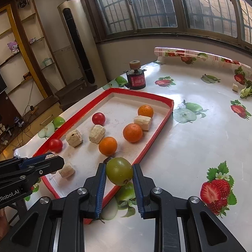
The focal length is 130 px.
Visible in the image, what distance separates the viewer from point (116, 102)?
0.359 m

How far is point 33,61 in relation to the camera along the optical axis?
4.312 ft

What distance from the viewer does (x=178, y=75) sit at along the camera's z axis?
433 mm

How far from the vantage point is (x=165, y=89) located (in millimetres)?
371

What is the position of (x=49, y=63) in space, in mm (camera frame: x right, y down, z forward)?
(-1137, -985, 1498)

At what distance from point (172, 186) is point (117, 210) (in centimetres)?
9.1

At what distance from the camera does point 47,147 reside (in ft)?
0.844

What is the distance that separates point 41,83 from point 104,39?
1240 millimetres

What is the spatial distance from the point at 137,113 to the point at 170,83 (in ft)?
0.627

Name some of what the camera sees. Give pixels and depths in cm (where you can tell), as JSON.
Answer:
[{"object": "green fruit", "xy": [119, 171], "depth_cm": 10.2}, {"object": "red-rimmed white tray", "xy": [166, 118], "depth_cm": 24.4}, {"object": "white cube", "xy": [235, 87]}]

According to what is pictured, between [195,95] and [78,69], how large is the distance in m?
2.118

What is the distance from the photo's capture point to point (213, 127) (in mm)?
229

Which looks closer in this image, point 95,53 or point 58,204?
point 58,204

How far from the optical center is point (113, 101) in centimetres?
36.9

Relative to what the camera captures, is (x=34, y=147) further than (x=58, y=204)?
Yes

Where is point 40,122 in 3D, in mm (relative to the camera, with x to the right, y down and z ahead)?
(-1168, -62, 1459)

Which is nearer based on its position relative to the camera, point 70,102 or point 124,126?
point 124,126

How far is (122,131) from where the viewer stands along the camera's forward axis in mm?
270
